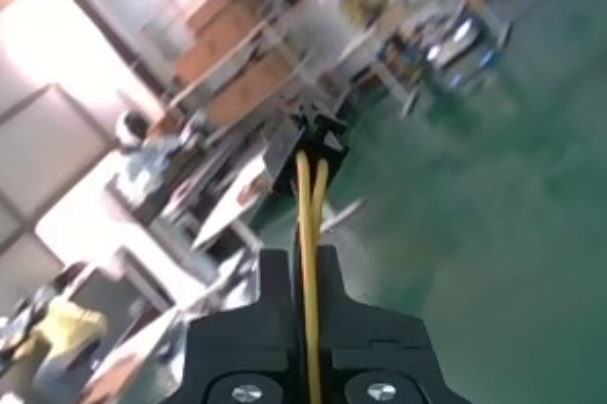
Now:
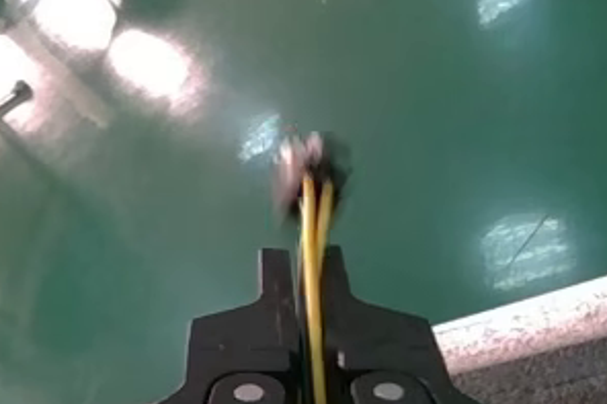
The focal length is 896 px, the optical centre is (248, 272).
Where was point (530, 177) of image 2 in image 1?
out of view
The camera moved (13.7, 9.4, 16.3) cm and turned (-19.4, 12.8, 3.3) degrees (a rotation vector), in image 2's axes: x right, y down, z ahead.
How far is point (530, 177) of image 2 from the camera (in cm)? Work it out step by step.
Match in image 1: out of view, so can't triangulate
Depth by eye ~ 190.0 cm
